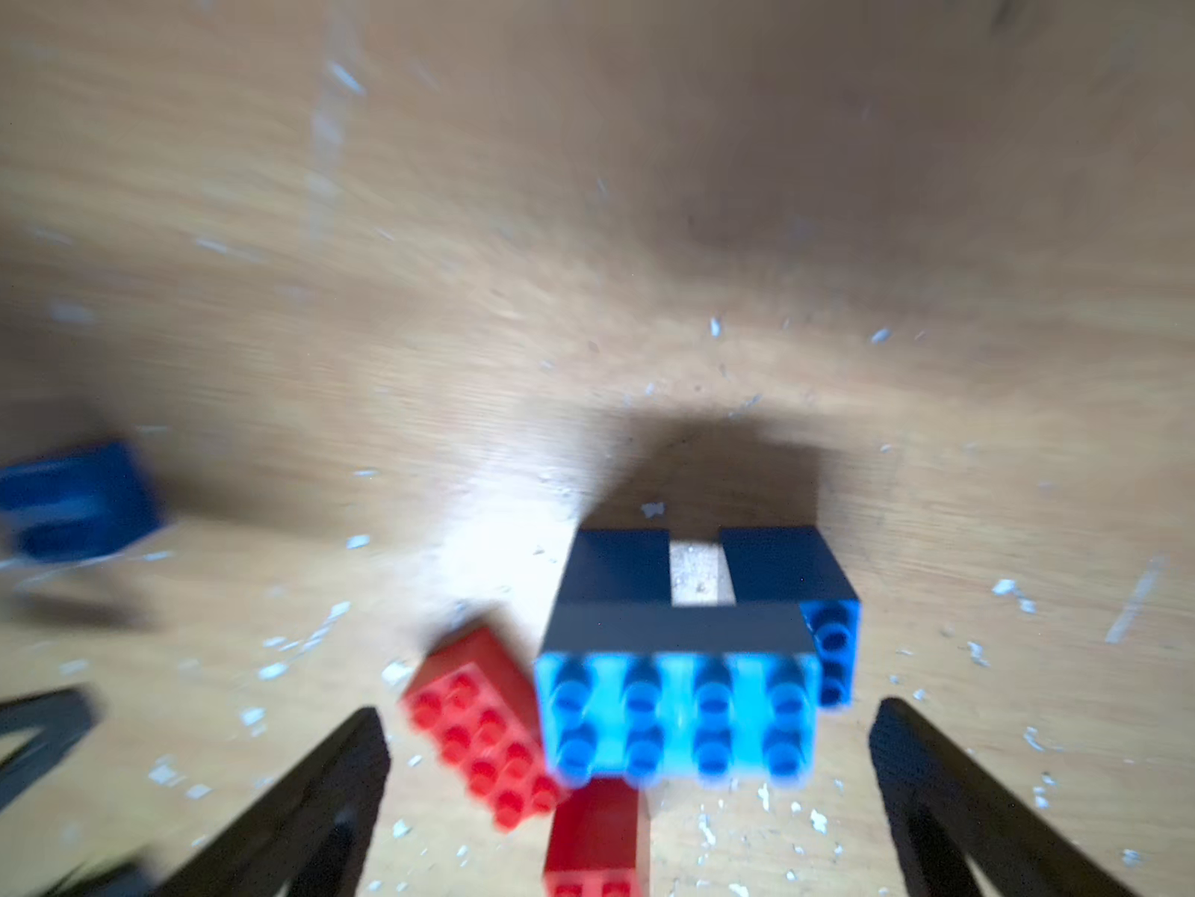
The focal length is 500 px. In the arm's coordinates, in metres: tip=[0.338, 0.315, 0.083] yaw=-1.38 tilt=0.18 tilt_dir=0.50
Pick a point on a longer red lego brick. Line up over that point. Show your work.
Longer red lego brick: at (596, 864)
Going straight down, the gripper lands at: (625, 660)
Error right in the picture ≈ -0.010 m
Error up in the picture ≈ -0.092 m
Picture right, in the arm's axes = (cos(yaw), sin(yaw)) = (cos(-1.38), sin(-1.38)) = (0.190, -0.982)
Picture up, in the arm's axes = (-sin(yaw), cos(yaw)) = (0.982, 0.190)
Move = error right × picture right + error up × picture up = -0.010 × (0.190, -0.982) + (-0.092) × (0.982, 0.190) = (-0.092, -0.008) m
Target = tip + move = (0.338, 0.315) + (-0.092, -0.008) = (0.246, 0.307) m
Distance to move = √((-0.092)² + (-0.008)²) = 0.092 m
Lined up before moving (within 0.02 m)? 0.092 ≥ 0.02, so no
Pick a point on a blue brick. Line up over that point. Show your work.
Blue brick: at (73, 502)
Going straight down, the gripper lands at: (625, 660)
Error right in the picture ≈ -0.170 m
Error up in the picture ≈ 0.016 m
Picture right, in the arm's axes = (cos(yaw), sin(yaw)) = (cos(-1.38), sin(-1.38)) = (0.190, -0.982)
Picture up, in the arm's axes = (-sin(yaw), cos(yaw)) = (0.982, 0.190)
Move = error right × picture right + error up × picture up = -0.170 × (0.190, -0.982) + 0.016 × (0.982, 0.190) = (-0.017, 0.170) m
Target = tip + move = (0.338, 0.315) + (-0.017, 0.170) = (0.321, 0.485) m
Distance to move = √((-0.017)² + 0.170²) = 0.171 m
Lined up before moving (within 0.02 m)? 0.171 ≥ 0.02, so no
